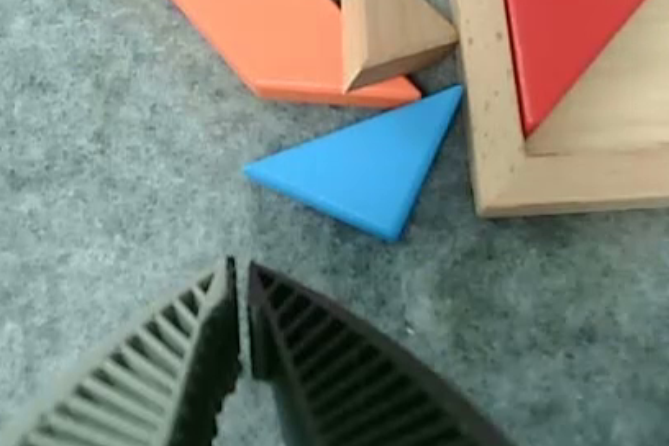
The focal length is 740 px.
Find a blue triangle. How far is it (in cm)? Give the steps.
Location: (368, 163)
Opposite edges: (351, 125), (395, 240)
Span in the image = sqrt((395 - 351)**2 + (240 - 125)**2) = 123 px
True span ~ 2.5 cm
Depth = focal length * true span / span in the image = 740 * 2.5 / 123 = 15.0 cm
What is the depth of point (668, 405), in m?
0.140
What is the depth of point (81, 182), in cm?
16.2
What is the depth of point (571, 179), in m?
0.143
